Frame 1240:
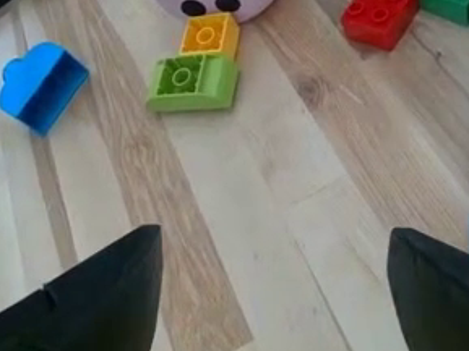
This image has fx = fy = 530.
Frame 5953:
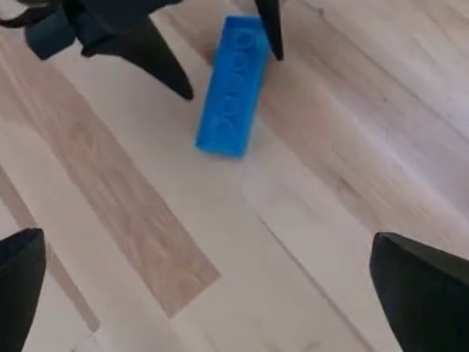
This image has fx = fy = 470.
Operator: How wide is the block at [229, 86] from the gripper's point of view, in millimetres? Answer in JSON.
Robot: {"estimate_mm": 34}
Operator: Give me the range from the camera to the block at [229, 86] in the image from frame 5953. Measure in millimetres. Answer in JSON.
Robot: {"estimate_mm": 310}
